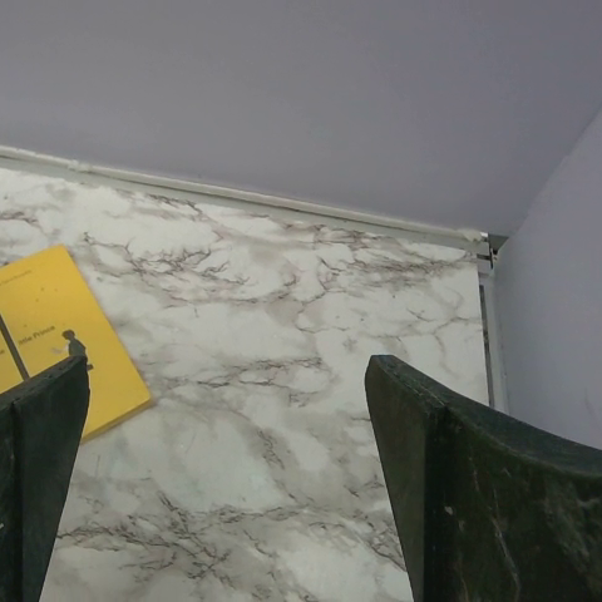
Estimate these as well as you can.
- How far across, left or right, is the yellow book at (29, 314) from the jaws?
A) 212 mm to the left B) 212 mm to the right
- A
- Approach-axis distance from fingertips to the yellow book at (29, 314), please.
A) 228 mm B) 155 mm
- A
